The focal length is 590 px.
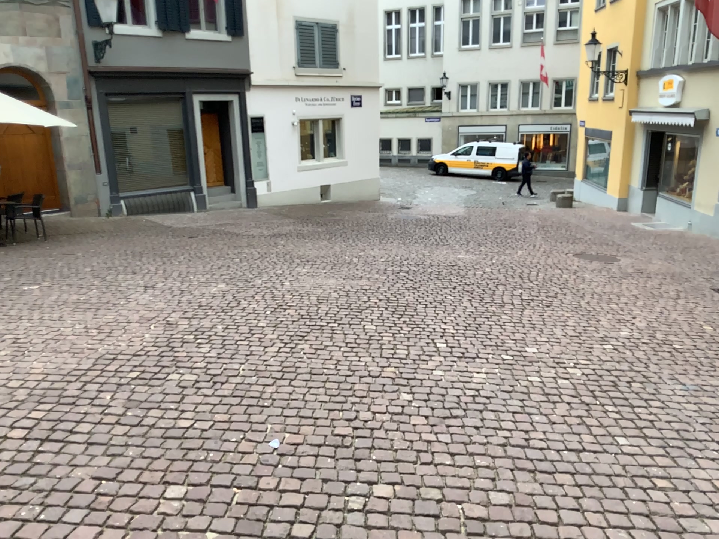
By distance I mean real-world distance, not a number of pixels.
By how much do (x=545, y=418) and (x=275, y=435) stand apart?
164 cm

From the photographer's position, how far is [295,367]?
4.29 m

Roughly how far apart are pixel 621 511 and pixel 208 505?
1828 millimetres

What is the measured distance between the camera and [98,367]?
4117mm

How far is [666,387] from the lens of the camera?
4301 mm

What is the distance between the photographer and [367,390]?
12.9 ft

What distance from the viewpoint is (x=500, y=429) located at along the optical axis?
3.44 metres

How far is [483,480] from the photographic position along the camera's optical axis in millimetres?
2881

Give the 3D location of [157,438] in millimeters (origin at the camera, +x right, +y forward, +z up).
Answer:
(-1038, 3143, -890)

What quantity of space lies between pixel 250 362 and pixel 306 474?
5.40 feet

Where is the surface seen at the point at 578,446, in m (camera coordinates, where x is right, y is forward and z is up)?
(1.24, 3.26, -0.97)

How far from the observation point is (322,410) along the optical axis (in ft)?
11.8

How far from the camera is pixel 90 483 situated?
2.69 m

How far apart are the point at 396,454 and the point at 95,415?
5.61 feet

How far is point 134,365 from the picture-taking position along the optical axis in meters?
4.20

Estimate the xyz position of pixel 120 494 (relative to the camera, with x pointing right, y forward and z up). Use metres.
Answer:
(-1.02, 2.61, -0.99)
